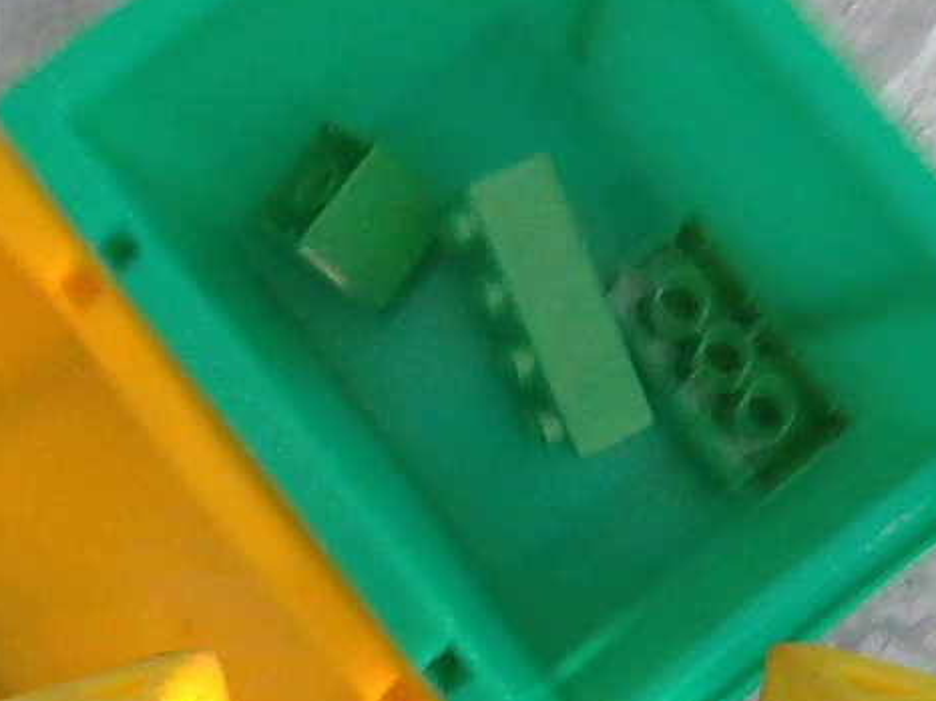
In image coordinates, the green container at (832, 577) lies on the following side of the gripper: right.
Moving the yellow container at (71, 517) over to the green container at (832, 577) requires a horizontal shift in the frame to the right.
